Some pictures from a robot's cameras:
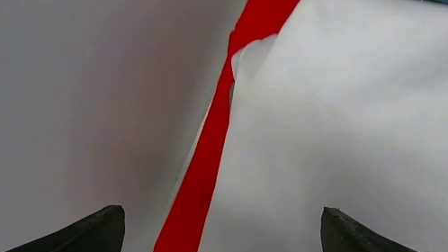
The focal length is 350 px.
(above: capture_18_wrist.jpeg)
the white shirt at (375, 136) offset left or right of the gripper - right: 81 mm
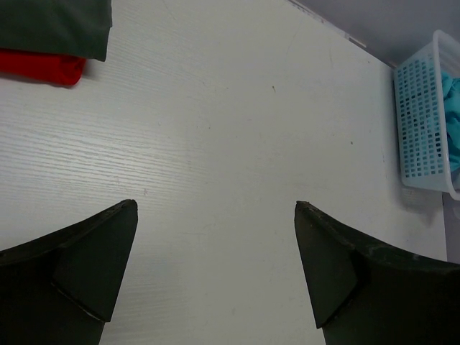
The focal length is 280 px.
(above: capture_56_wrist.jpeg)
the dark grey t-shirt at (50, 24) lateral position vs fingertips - left: 141 mm
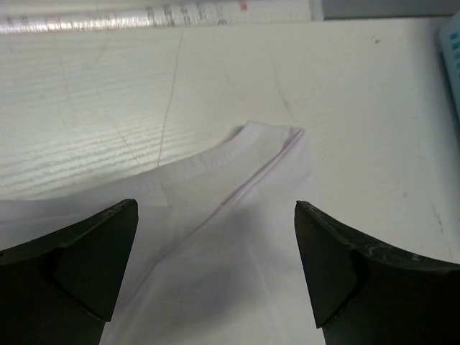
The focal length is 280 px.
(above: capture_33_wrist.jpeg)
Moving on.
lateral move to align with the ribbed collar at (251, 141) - right: 25 mm
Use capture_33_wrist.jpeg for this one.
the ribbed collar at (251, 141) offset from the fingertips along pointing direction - 73 mm
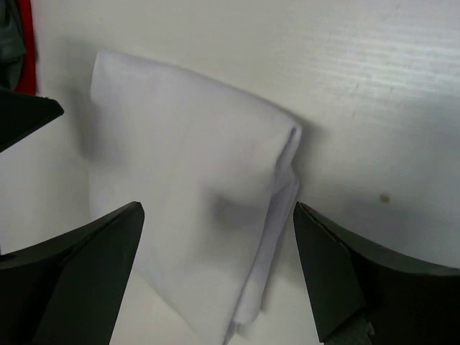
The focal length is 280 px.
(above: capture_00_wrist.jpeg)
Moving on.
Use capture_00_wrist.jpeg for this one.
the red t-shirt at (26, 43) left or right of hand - left
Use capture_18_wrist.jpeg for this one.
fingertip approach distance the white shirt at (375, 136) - 55 mm
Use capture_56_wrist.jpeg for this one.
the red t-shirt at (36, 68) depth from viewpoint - 259 mm
